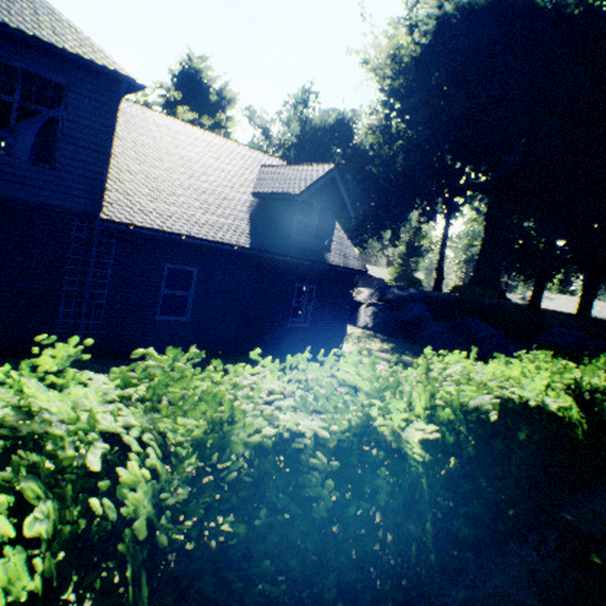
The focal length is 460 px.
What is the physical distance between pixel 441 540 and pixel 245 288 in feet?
34.6

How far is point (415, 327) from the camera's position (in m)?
28.5

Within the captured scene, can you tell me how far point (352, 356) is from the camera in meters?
6.32

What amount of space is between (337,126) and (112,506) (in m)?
61.5

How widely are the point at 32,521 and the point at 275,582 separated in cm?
256

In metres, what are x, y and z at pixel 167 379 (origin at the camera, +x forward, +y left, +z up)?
(3.65, 1.05, -0.59)

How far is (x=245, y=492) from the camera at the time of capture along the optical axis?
3410mm

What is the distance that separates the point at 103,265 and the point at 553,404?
34.3 ft

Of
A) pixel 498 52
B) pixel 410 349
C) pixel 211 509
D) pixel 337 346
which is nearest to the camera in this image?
pixel 211 509

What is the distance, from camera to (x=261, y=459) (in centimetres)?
336

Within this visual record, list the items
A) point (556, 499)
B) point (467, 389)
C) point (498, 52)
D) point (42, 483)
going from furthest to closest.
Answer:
point (498, 52) → point (556, 499) → point (467, 389) → point (42, 483)

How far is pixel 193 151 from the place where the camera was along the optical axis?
656 inches

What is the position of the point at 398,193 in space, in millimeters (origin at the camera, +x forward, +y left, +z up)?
(48878, -10296, 11801)

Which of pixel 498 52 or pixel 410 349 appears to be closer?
pixel 410 349

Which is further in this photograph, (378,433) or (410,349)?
(410,349)

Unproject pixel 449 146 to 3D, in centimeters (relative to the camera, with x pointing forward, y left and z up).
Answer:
(4294, -1388, 1480)

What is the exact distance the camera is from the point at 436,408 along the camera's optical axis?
5296mm

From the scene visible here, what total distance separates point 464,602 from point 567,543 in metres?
2.78

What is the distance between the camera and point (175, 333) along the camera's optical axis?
13678 mm

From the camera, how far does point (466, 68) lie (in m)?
32.4

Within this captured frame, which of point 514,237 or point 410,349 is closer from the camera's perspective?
point 410,349

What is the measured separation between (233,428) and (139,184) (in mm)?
11948

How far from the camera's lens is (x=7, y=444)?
11.8 ft
